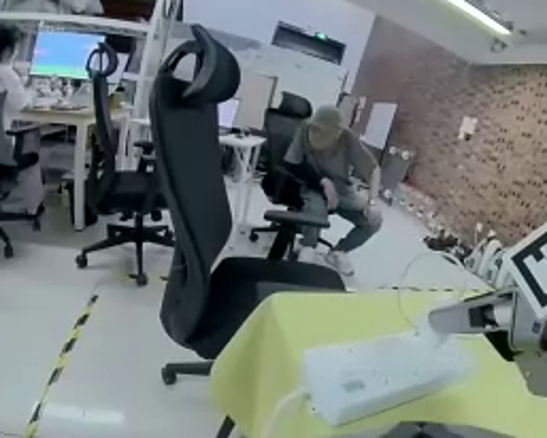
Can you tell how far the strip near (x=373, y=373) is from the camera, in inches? 11.9
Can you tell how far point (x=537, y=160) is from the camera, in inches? 97.8
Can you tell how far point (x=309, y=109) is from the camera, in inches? 101.1
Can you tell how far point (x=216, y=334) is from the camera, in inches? 32.5
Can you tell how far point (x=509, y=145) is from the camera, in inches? 114.3
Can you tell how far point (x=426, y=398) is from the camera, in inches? 11.7
